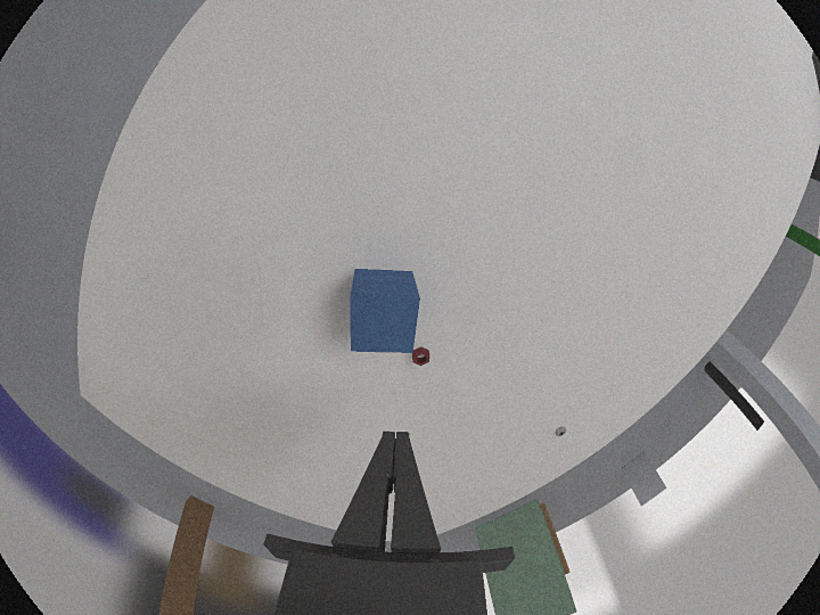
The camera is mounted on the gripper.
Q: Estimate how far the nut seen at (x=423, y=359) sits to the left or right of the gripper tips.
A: Right: 15 mm.
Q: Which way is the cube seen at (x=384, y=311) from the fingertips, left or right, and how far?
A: Left: 9 mm.
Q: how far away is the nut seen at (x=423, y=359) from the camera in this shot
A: 235 mm.
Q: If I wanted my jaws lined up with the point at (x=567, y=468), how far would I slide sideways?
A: Right: 270 mm.
